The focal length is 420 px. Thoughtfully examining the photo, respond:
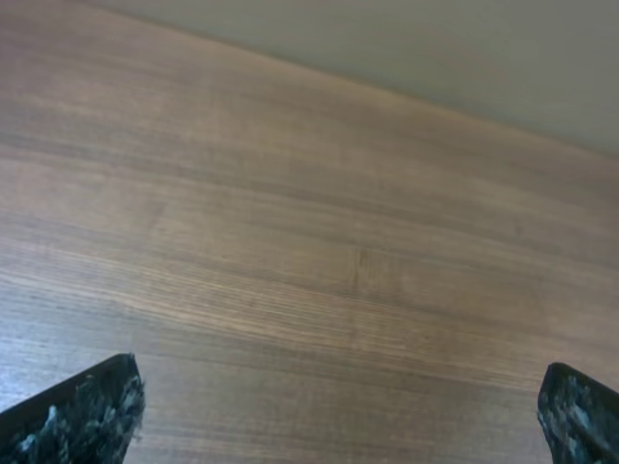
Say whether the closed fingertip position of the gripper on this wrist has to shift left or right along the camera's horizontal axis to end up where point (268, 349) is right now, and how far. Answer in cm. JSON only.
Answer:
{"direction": "left", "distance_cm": 3.4}

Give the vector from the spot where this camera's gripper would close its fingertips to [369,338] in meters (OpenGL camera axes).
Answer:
(0.037, -0.044, -0.208)

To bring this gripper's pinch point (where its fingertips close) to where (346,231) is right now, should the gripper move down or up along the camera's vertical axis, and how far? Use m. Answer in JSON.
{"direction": "up", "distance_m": 0.034}

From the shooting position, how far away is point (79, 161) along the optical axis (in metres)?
0.36

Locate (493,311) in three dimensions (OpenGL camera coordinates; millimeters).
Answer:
(156, -67, -342)

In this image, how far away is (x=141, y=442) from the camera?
234 millimetres

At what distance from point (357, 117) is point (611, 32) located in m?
0.32

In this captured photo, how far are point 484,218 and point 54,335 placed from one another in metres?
0.38

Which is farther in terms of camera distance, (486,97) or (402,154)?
(486,97)

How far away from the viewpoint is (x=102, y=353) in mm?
262

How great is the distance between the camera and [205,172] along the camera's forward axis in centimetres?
38.0

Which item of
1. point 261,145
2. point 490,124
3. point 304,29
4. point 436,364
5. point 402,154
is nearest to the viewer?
point 436,364

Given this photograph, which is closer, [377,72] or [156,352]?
[156,352]

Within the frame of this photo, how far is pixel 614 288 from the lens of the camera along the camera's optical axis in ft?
1.28

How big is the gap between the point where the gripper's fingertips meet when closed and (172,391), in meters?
0.19

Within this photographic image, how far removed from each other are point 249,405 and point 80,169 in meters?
0.24

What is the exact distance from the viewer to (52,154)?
1.176ft

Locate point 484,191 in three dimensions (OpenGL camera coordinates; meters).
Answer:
(0.194, 0.045, -0.449)

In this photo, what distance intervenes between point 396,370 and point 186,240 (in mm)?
184

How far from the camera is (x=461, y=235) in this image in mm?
395

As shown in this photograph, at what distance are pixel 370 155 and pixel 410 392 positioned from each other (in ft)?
0.84

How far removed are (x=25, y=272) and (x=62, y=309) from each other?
39mm

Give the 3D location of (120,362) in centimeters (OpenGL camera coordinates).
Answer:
(-4.0, -2.8, -9.1)

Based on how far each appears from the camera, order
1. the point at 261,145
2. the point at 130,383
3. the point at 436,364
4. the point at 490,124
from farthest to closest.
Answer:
the point at 490,124 → the point at 261,145 → the point at 436,364 → the point at 130,383

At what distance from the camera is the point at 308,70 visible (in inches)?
21.18

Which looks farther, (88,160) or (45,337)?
(88,160)

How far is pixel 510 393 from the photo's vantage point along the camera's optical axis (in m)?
0.29
